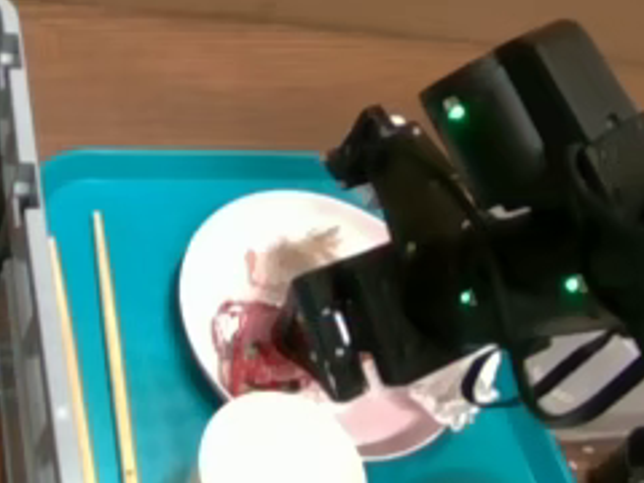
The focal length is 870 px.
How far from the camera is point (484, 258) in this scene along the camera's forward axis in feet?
1.298

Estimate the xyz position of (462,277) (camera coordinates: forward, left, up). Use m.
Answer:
(0.407, -0.061, -0.016)

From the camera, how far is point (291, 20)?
72.9 centimetres

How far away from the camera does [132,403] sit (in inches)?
18.42

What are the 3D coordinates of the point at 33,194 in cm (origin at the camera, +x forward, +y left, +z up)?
(40.8, 14.0, 2.3)

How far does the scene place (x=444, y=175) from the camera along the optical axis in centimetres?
43.8

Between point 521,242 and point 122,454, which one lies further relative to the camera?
point 122,454

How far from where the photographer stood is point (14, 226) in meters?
0.416

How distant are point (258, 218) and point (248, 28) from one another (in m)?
0.225

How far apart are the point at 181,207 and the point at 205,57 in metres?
0.161

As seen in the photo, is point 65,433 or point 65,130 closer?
point 65,433

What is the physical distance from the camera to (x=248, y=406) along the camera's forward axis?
400 millimetres

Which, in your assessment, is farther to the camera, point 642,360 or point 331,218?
point 331,218

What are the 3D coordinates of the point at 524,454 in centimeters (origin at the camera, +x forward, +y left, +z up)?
(56.1, -12.0, -12.9)

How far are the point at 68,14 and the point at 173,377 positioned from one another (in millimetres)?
309

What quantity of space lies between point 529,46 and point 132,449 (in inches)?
10.89

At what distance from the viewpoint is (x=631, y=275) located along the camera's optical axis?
331mm

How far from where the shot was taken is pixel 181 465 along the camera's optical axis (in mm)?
461

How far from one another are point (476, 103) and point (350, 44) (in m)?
0.410

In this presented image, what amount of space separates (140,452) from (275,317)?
4.29 inches

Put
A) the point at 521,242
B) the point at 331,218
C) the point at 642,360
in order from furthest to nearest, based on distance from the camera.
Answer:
1. the point at 331,218
2. the point at 521,242
3. the point at 642,360

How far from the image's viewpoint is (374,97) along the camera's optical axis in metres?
0.721

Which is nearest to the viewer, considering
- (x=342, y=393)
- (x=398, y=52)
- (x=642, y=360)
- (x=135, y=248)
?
(x=642, y=360)
